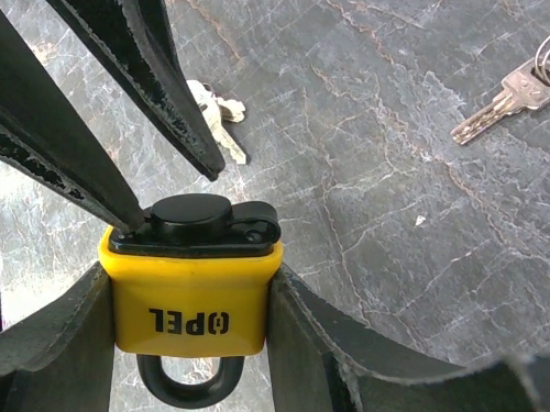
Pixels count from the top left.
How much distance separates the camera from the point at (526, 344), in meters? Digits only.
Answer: 0.173
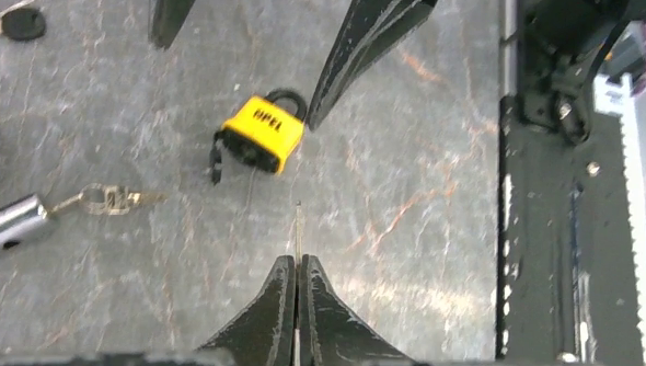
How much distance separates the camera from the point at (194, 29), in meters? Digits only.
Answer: 0.371
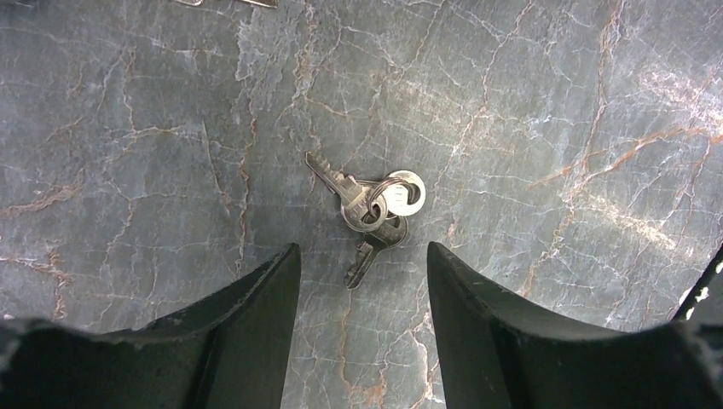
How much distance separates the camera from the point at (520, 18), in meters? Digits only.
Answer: 0.147
